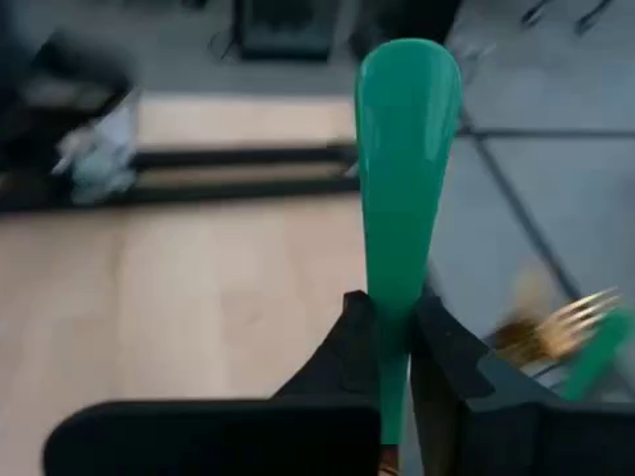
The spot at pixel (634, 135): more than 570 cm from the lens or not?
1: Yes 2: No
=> 2
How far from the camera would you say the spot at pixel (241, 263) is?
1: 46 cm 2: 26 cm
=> 1
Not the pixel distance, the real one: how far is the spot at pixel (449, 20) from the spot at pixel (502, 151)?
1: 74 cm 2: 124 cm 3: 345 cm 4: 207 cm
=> 1
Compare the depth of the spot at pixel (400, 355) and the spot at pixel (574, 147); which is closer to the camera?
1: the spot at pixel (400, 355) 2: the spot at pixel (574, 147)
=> 1
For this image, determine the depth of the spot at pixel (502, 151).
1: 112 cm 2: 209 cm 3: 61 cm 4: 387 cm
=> 2
